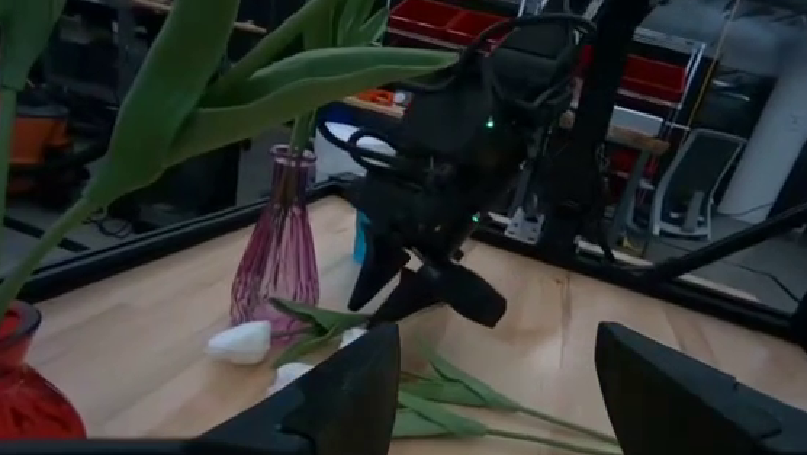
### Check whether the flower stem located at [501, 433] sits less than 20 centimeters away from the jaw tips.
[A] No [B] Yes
A

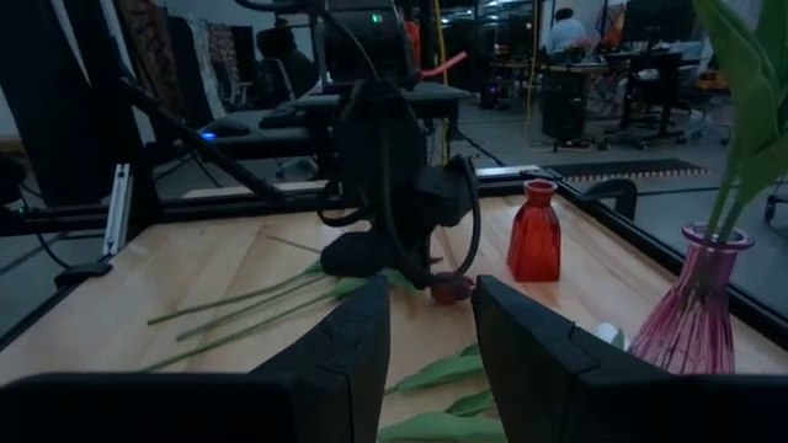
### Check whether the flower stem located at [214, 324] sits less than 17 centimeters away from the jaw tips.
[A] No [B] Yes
A

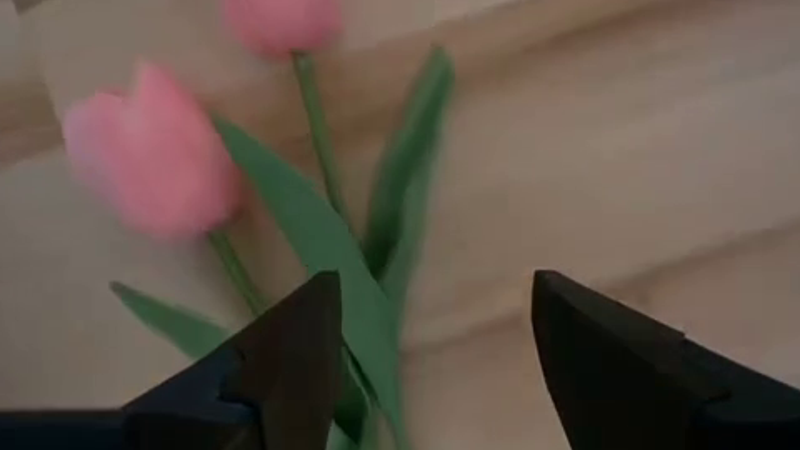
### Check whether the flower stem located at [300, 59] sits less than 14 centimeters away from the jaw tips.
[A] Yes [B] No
A

